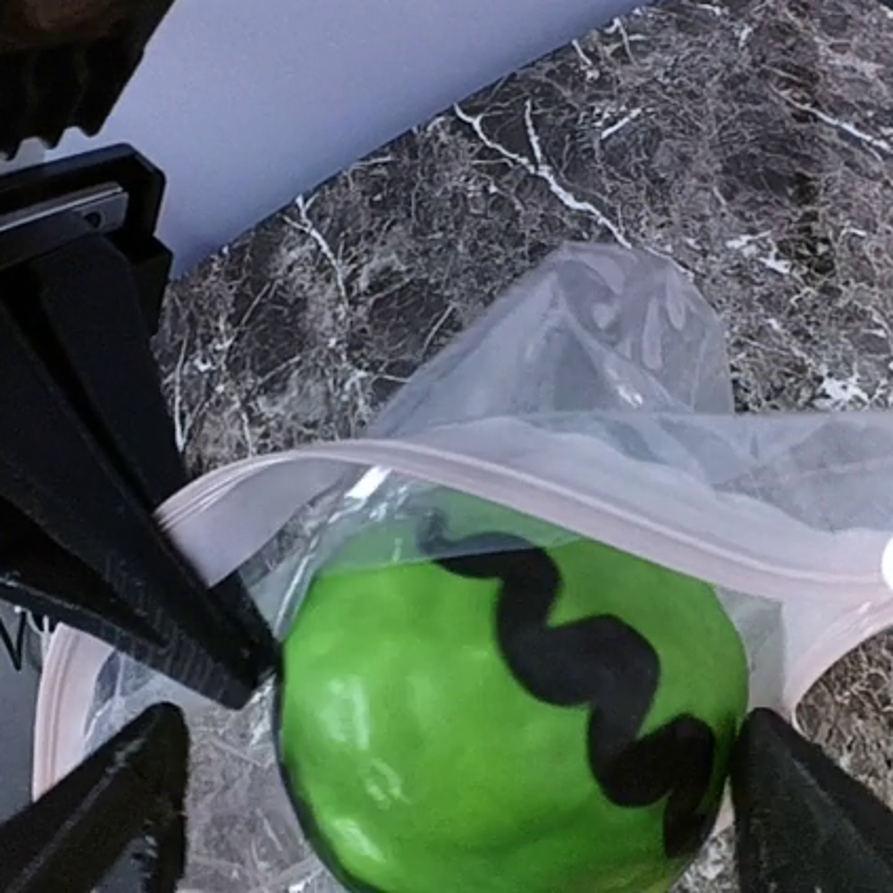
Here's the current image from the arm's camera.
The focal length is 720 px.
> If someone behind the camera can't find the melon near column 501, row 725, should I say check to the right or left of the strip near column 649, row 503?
left
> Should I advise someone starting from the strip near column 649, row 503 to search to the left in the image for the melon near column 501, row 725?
yes
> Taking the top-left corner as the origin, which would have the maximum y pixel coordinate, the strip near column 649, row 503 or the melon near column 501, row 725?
the melon
